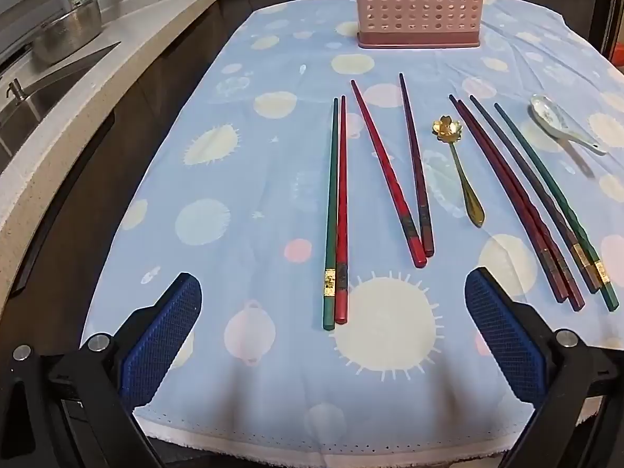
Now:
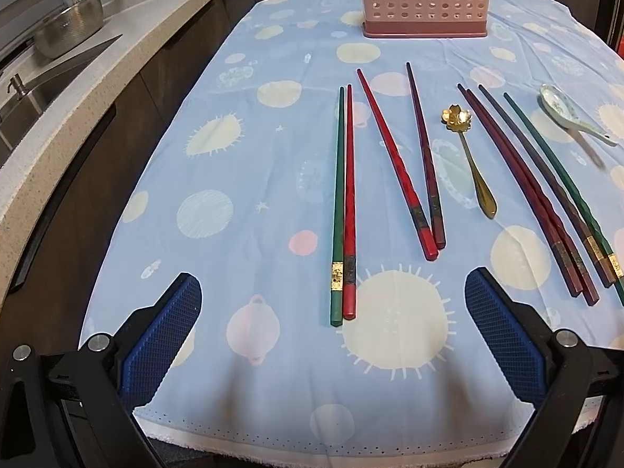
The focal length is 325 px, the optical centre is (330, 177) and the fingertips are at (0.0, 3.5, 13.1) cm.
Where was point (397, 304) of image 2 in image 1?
[387, 309]
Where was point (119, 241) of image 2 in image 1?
[118, 247]
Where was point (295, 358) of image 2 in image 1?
[289, 360]
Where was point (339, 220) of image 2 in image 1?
[332, 228]
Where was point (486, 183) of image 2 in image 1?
[475, 193]
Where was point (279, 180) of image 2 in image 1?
[274, 189]
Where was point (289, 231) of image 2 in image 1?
[284, 238]
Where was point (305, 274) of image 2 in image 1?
[299, 280]
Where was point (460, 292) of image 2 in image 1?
[452, 295]
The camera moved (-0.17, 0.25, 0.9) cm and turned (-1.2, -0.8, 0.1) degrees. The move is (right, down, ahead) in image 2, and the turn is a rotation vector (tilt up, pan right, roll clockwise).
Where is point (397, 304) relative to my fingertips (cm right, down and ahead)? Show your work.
Same point in image 1: (387, 309)
Lens distortion: small
Without the rotation = (387, 309) rotated by (1.2, 0.8, -0.1) degrees = (391, 301)
Parallax in x = 391 - 397 = -6 px, too small to triangulate
Depth ≈ 17.5 cm
Right of the camera ≈ 3.9 cm
Down from the camera ≈ 7.3 cm
Offset = (right, down, depth) - fingertips = (3.9, 7.3, 17.5) - (0.0, 3.5, 13.1) = (3.9, 3.8, 4.4) cm
Between the fingers? no
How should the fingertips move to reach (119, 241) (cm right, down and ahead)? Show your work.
Same point in image 1: (118, 247)
Lens distortion: too large to triangulate
Depth ≈ 23.1 cm
Right of the camera ≈ -18.1 cm
Down from the camera ≈ 5.4 cm
Offset = (right, down, depth) - fingertips = (-18.1, 5.4, 23.1) - (0.0, 3.5, 13.1) = (-18.1, 1.9, 10.0) cm
Between the fingers? no
